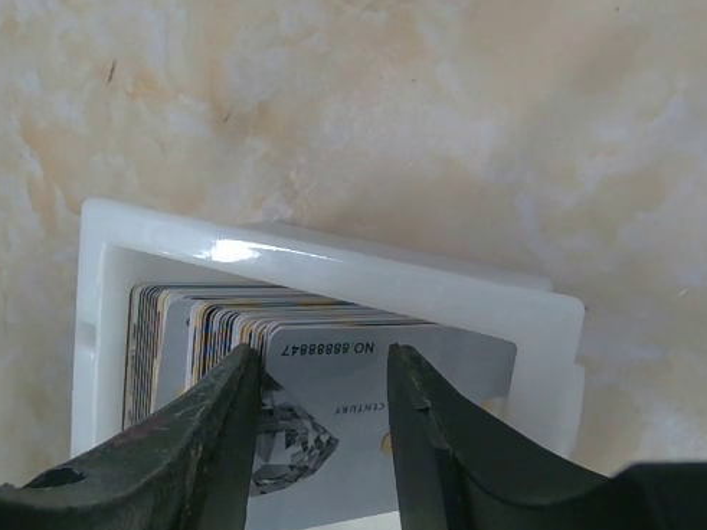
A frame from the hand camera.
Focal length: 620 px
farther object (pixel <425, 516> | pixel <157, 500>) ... pixel <425, 516>
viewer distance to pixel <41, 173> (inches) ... 10
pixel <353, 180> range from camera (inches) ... 8
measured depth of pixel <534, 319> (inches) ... 5
